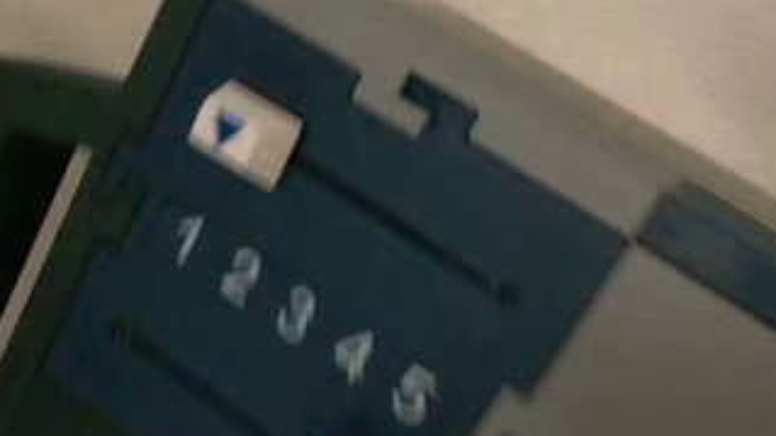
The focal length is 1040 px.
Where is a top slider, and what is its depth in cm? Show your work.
Pixel: (244, 137)
Edges: (226, 166), (265, 98)
Span in pixels = sqrt((265 - 226)^2 + (166 - 98)^2) = 78 px
Real span: about 1.6 cm
Distance = focal length * real span / span in pixels = 1040 * 1.6 / 78 = 21.3 cm
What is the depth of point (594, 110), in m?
0.28
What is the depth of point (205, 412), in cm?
23.0
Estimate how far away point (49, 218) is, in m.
0.26
